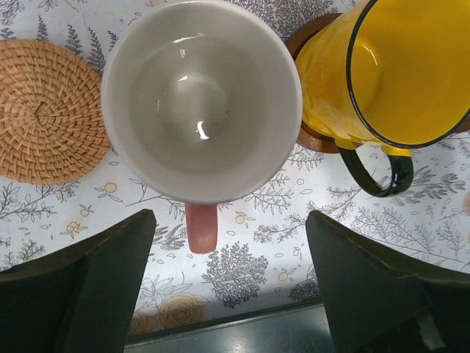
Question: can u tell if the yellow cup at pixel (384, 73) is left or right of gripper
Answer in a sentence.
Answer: For the yellow cup at pixel (384, 73), it's right.

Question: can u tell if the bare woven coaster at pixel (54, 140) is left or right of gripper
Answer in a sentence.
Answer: For the bare woven coaster at pixel (54, 140), it's left.

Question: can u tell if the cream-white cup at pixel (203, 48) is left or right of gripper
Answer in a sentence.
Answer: For the cream-white cup at pixel (203, 48), it's left.

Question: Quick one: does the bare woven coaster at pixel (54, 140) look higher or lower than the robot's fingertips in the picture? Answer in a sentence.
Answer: The bare woven coaster at pixel (54, 140) is higher in the picture.

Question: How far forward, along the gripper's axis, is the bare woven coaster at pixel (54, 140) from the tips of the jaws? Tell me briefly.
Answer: The bare woven coaster at pixel (54, 140): 6.8 cm.

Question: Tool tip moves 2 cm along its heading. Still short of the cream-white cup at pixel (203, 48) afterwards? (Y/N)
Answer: Y

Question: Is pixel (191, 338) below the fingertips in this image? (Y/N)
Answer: Y.

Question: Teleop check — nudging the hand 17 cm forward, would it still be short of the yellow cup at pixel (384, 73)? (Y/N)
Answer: N

